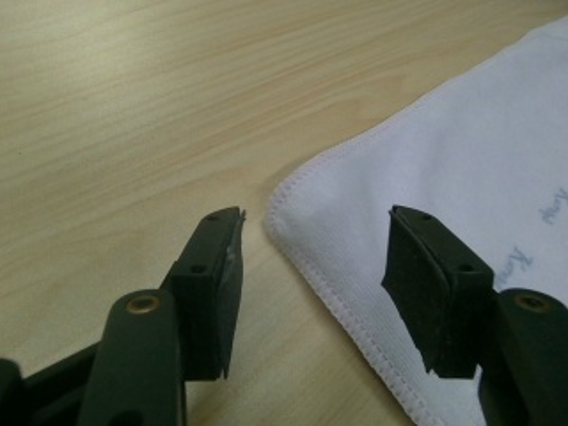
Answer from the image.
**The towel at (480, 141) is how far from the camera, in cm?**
From the viewpoint of this photo, the towel at (480, 141) is 19.9cm away.

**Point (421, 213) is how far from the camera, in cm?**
From the viewpoint of this photo, point (421, 213) is 9.6cm away.

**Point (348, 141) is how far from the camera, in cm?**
From the viewpoint of this photo, point (348, 141) is 17.5cm away.

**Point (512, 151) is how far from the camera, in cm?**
From the viewpoint of this photo, point (512, 151) is 20.0cm away.

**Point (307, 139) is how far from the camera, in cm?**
From the viewpoint of this photo, point (307, 139) is 18.1cm away.

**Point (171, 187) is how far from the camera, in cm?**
From the viewpoint of this photo, point (171, 187) is 15.3cm away.

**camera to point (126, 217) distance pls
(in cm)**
Along the camera's viewing axis, point (126, 217) is 14.2cm out.

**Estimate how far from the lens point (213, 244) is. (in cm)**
Point (213, 244) is at a depth of 8.5cm.

